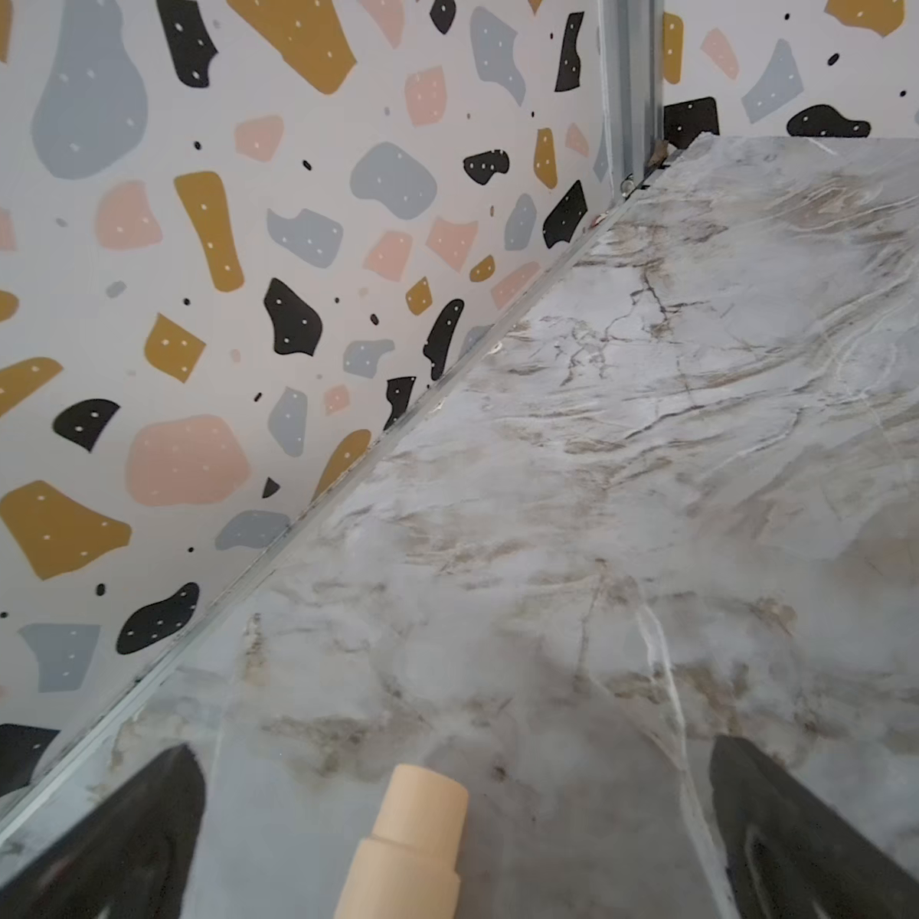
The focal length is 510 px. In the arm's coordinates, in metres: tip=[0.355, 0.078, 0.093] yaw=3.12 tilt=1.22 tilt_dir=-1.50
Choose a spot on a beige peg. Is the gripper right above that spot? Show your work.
Beige peg: at (416, 844)
Where the gripper would land: (522, 866)
Error right in the image ~ -0.027 m
Error up in the image ~ 0.003 m
Image right, in the arm's axes = (cos(yaw), sin(yaw)) = (cos(3.12), sin(3.12)) = (-1.000, 0.022)
Image up, in the arm's axes = (-sin(yaw), cos(yaw)) = (-0.022, -1.000)
Move = error right * image right + error up * image up = -0.027 * (-1.000, 0.022) + 0.003 * (-0.022, -1.000) = (0.027, -0.004) m
Target = tip + move = (0.355, 0.078) + (0.027, -0.004) = (0.382, 0.074) m
Length of the move = sqrt(0.027**2 + (-0.004)**2) = 0.027 m
Lined up (within 0.02 m)? 0.027 >= 0.02, so no
